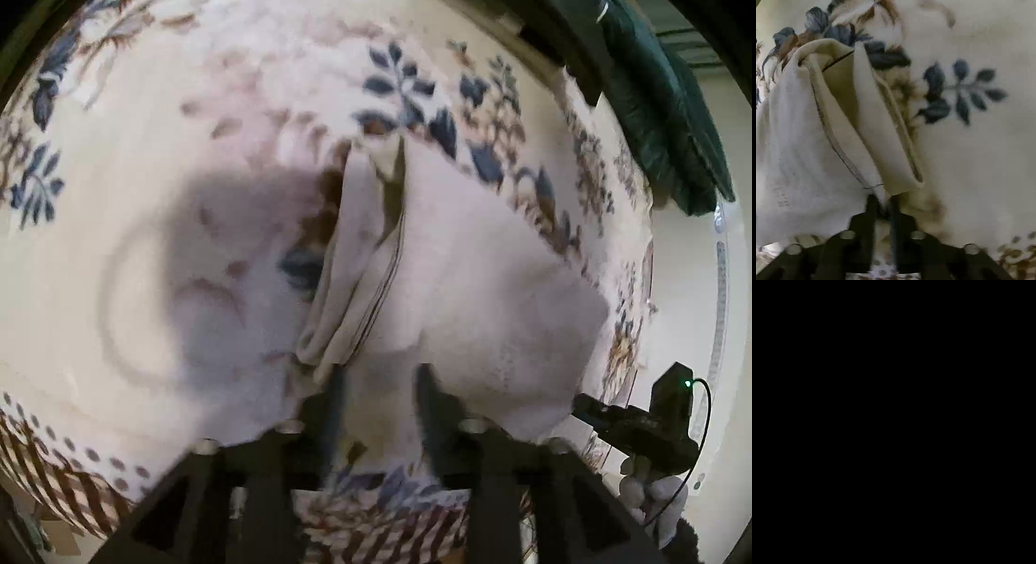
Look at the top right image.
Prompt: Depth estimate for the flowered bedspread at pixel [1010, 139], please. Use centimetres.
Response: 12.8 centimeters

Prompt: Taking depth into account, what's the distance between the flowered bedspread at pixel [1010, 139] and the spot at [865, 176]? Use centimetres.
Response: 12.3 centimeters

Prompt: In terms of distance from the camera, does the spot at [926, 219] exceed the spot at [995, 166]? Write 1 for yes and 0 for no.
Response: 1

Prompt: Could you estimate how far the spot at [941, 126] is from the camera? Use centimetres.
Response: 14.9 centimeters

Prompt: Depth to the spot at [865, 176], please. Use centimetres.
Response: 12.0 centimeters

Prompt: What distance separates the spot at [971, 230] from the camera? Use centimetres.
Response: 15.0 centimeters

Prompt: Does the gap between the lens and the spot at [927, 178] exceed 8.7 centimeters? Write 1 for yes and 0 for no.
Response: 1

